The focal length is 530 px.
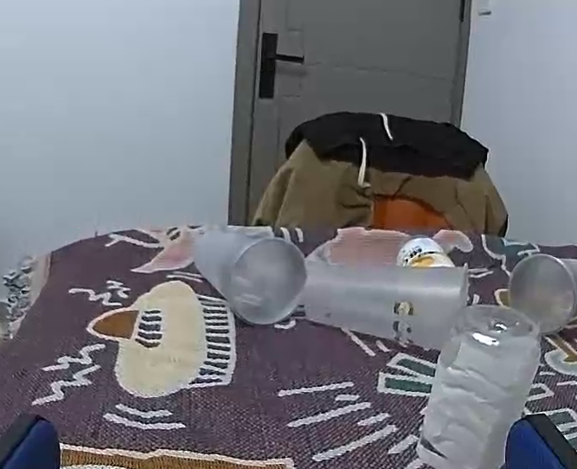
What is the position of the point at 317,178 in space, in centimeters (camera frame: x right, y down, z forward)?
(7.0, -13.2, 125.7)

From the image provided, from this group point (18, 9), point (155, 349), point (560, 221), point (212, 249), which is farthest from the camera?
point (18, 9)

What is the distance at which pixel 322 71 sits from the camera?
1877 millimetres

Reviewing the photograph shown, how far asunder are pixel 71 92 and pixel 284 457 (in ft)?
5.657

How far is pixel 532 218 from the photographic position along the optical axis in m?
1.555

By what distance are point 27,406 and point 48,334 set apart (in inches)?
4.58

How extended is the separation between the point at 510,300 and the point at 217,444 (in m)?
0.380

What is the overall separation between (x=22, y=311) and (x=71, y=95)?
1.349 metres

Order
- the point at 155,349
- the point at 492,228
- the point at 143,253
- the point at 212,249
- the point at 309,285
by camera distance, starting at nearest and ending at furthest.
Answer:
the point at 155,349 < the point at 309,285 < the point at 212,249 < the point at 143,253 < the point at 492,228

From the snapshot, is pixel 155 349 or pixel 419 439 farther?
pixel 155 349

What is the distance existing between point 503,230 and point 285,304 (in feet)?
3.026

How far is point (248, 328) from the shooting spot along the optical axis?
50.8 centimetres

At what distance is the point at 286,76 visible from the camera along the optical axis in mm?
1858

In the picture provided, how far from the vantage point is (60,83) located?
1711 millimetres

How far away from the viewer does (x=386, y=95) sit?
1.951 meters

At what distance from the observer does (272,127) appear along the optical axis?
1.903 meters

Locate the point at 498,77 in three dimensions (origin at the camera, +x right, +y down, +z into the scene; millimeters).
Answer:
(743, -561, 1730)

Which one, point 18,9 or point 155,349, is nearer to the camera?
point 155,349

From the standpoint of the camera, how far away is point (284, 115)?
1.897 m

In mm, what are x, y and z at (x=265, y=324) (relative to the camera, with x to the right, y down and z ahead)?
(-23, 88, 514)

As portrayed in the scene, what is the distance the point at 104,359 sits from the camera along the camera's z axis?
1.393 feet

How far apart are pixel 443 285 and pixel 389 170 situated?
88.2cm
